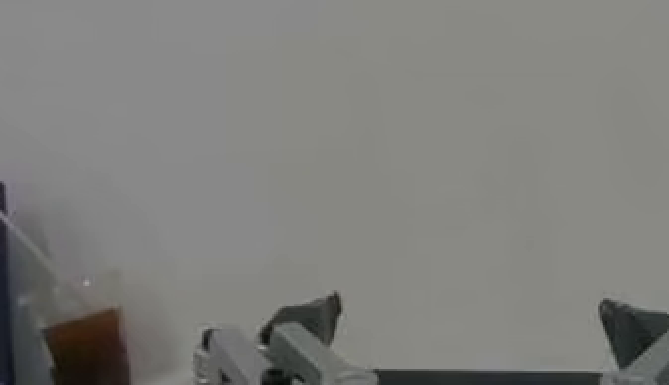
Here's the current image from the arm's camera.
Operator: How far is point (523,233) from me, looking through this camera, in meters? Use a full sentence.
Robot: The estimated depth of point (523,233) from the camera is 0.64 m.
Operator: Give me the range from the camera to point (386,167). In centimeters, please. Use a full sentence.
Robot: Seen from the camera, point (386,167) lies at a depth of 67 cm.
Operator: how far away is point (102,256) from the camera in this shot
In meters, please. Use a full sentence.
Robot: The camera is separated from point (102,256) by 0.78 m.
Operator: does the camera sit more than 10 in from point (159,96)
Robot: Yes.
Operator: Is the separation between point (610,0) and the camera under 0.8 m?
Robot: Yes.
